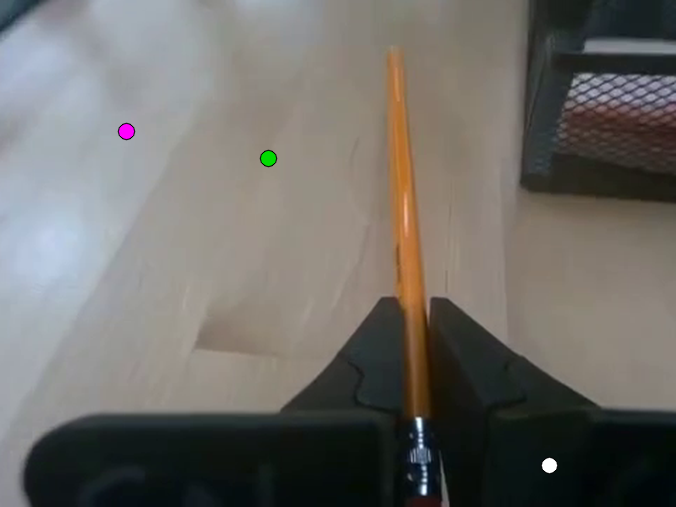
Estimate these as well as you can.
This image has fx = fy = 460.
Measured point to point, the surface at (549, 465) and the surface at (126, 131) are 242 mm apart.
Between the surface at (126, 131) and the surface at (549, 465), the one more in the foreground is the surface at (549, 465).
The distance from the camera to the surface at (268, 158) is 201 mm.
